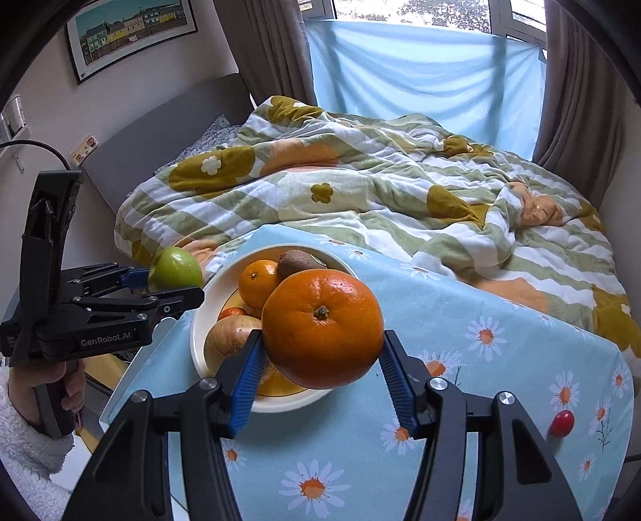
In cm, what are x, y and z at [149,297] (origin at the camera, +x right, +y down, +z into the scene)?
(-12.0, 1.6, 14.1)

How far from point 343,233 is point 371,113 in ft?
3.652

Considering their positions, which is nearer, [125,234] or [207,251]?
[207,251]

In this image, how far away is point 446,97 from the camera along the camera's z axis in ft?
3.026

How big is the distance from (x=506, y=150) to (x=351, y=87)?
954 millimetres

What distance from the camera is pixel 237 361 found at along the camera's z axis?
0.086 metres

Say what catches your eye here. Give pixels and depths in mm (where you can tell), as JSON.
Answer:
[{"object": "large orange", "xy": [322, 328], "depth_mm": 95}, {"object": "small red fruit", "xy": [562, 422]}, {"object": "bed", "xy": [400, 192], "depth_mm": 626}]

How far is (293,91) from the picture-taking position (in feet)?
3.744

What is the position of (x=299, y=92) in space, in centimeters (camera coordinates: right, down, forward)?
(-12.8, -105.0, 113.5)

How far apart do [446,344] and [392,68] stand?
54.87 inches

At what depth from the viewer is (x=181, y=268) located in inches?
6.86

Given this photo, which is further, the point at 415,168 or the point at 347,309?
the point at 415,168

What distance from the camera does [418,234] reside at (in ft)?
1.857

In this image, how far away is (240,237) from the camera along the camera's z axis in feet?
2.237

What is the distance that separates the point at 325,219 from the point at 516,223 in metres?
0.555

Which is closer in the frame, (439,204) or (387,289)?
(387,289)

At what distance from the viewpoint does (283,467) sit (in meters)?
0.183

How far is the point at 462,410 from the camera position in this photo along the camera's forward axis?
5.7cm
